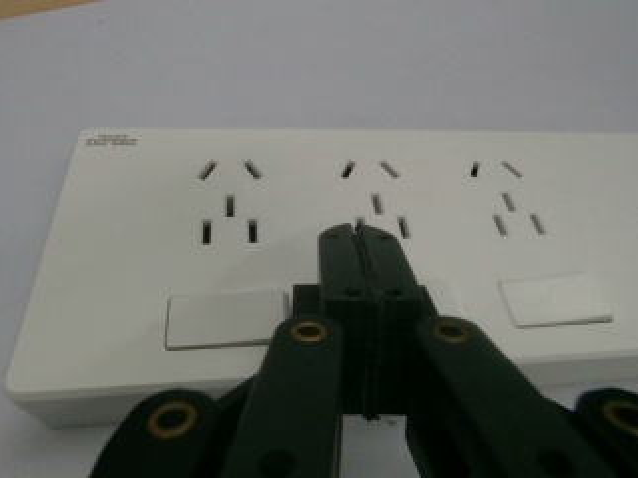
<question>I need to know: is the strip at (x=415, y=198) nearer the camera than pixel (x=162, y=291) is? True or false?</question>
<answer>False</answer>
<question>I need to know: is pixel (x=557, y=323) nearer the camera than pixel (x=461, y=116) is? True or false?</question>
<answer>True</answer>
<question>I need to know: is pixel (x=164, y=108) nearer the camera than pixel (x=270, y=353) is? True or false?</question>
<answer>False</answer>
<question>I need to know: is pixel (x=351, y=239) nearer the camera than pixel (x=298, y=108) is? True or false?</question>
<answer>True</answer>
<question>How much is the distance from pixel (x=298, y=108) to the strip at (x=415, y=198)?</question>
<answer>Approx. 0.08 m</answer>
